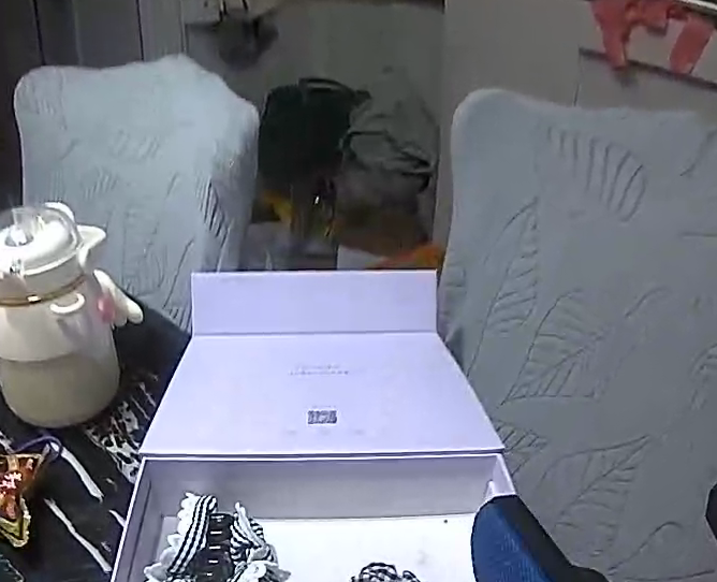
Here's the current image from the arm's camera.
**Question:** i need the depth for the spot at pixel column 478, row 564
I need it in inches.
**Answer:** 4.5

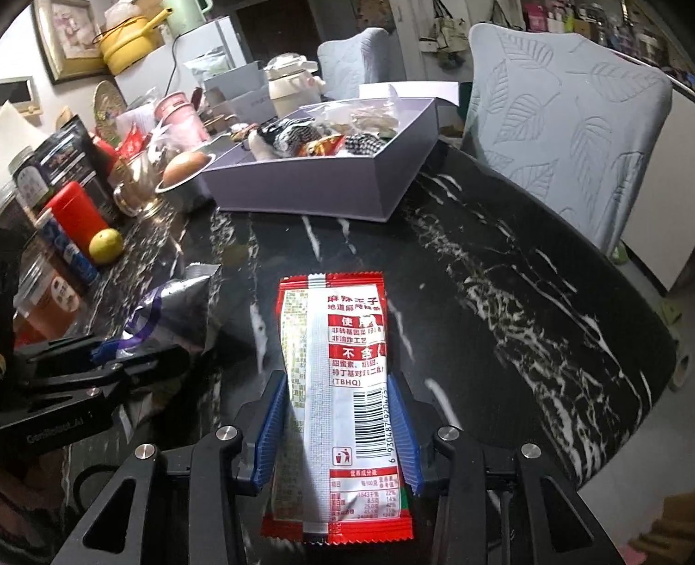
**Question:** i need the depth for the spot at pixel column 245, row 229
I need it in inches.
**Answer:** 10.9

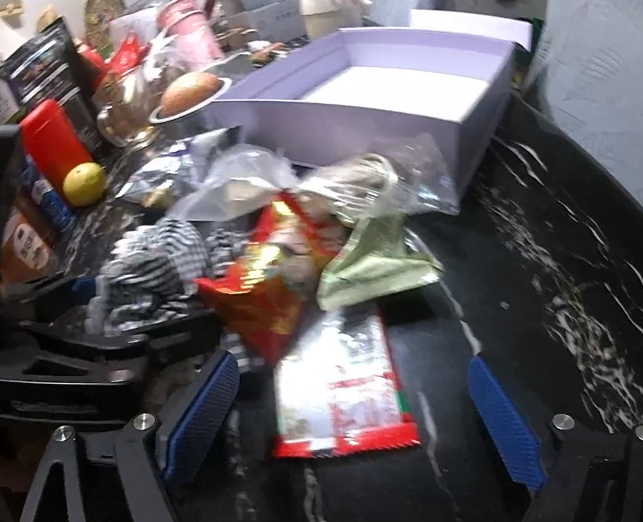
**Question:** i need the depth for the spot at pixel column 532, row 364
I need it in inches.
**Answer:** 4.7

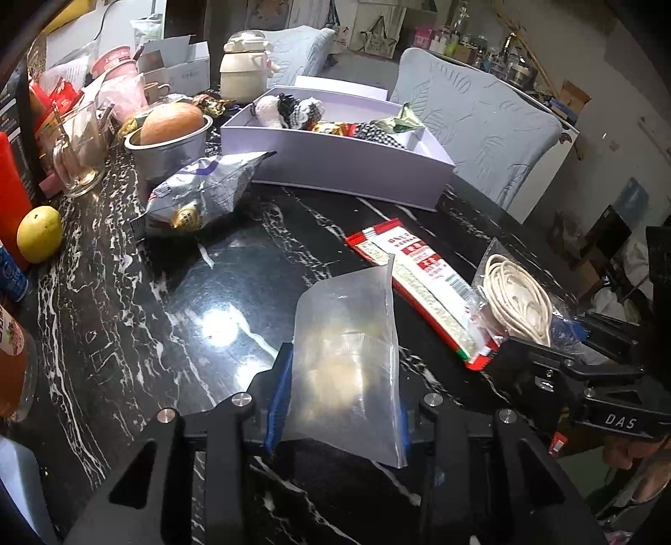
**Question:** i need the depth for the spot at pixel column 324, row 398
I need it in inches.
**Answer:** 3.4

